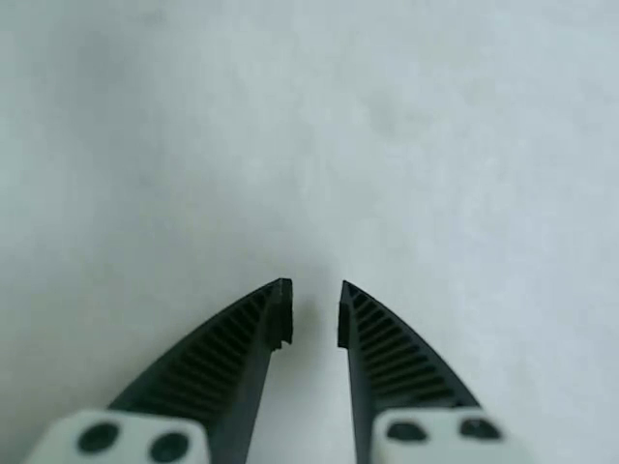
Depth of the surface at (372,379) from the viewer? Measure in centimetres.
Looking through the camera, the surface at (372,379) is about 9.3 cm away.
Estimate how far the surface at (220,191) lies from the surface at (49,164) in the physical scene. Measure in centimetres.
The Euclidean distance from the surface at (49,164) to the surface at (220,191) measures 5.4 cm.
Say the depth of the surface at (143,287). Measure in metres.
Seen from the camera, the surface at (143,287) lies at a depth of 0.144 m.
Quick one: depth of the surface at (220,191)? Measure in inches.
The z-distance from the camera to the surface at (220,191) is 5.8 in.
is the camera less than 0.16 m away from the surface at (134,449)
yes
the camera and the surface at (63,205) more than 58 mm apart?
yes
